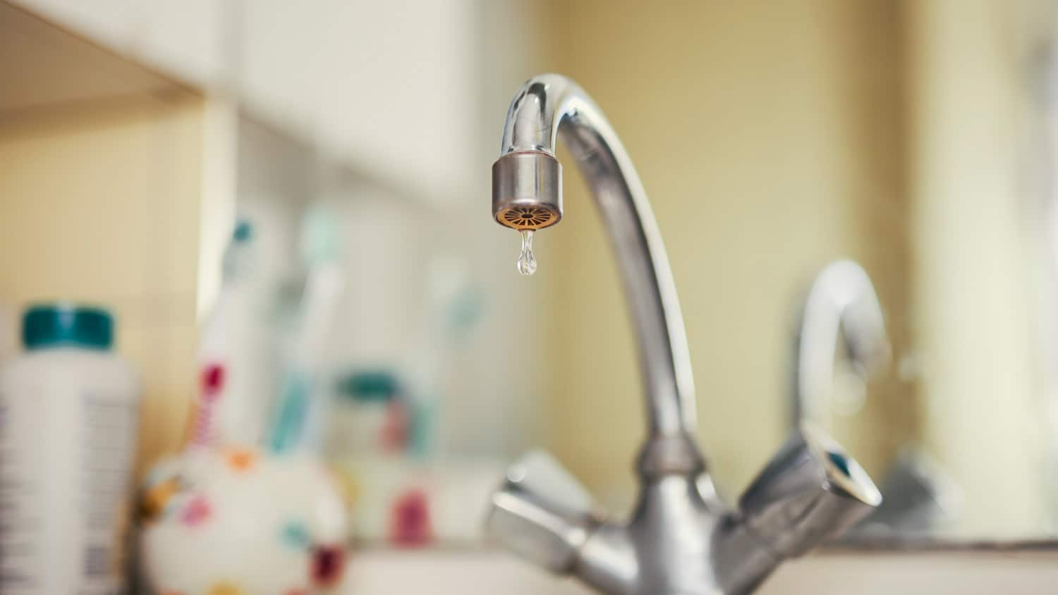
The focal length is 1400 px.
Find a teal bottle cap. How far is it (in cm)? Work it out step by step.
Pixel: (67, 326)
Edge pixels: (22, 326), (113, 328)
Apparent span = sqrt((113 - 22)^2 + (328 - 326)^2) = 91 px
Actual span ≈ 3.9 cm
Depth = focal length * actual span / apparent span = 1400 * 3.9 / 91 = 60.0 cm
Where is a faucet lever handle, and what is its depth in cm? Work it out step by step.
Pixel: (807, 493)
Edge pixels: (750, 529), (856, 463)
Apparent span = sqrt((856 - 750)^2 + (529 - 463)^2) = 125 px
Actual span ≈ 4.6 cm
Depth = focal length * actual span / apparent span = 1400 * 4.6 / 125 = 51.5 cm
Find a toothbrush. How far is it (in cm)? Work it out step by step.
Pixel: (308, 338)
Edge pixels: (287, 450), (327, 213)
Apparent span = sqrt((327 - 287)^2 + (450 - 213)^2) = 240 px
Actual span ≈ 12.0 cm
Depth = focal length * actual span / apparent span = 1400 * 12.0 / 240 = 70.0 cm
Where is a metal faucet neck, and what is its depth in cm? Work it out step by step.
Pixel: (624, 230)
Edge pixels: (548, 74), (694, 429)
Apparent span = sqrt((694 - 548)^2 + (429 - 74)^2) = 384 px
Actual span ≈ 14.9 cm
Depth = focal length * actual span / apparent span = 1400 * 14.9 / 384 = 54.3 cm
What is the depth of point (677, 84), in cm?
71.4
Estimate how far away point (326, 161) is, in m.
0.79
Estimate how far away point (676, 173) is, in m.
0.71
